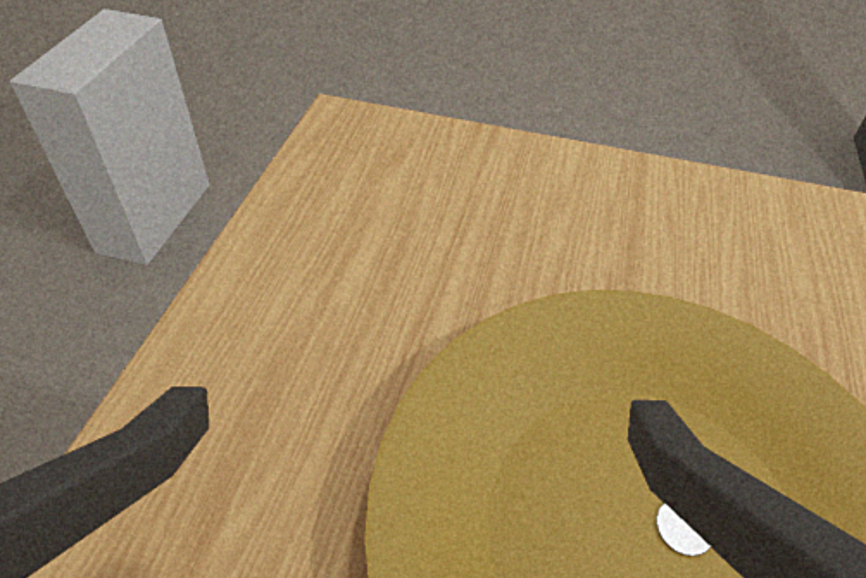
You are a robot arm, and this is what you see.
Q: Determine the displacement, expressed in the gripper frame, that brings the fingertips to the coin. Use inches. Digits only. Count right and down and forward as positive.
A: 4.0, 4.4, 4.4
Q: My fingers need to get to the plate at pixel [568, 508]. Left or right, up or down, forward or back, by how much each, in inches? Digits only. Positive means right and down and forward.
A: 2.2, 4.2, 4.7
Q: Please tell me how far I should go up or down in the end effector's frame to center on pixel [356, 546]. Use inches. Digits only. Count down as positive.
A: 4.5
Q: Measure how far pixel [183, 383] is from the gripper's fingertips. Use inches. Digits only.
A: 8.8
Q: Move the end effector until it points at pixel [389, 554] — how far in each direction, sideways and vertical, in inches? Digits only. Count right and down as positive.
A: -0.8, 4.1
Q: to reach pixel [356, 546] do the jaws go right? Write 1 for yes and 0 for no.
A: 0
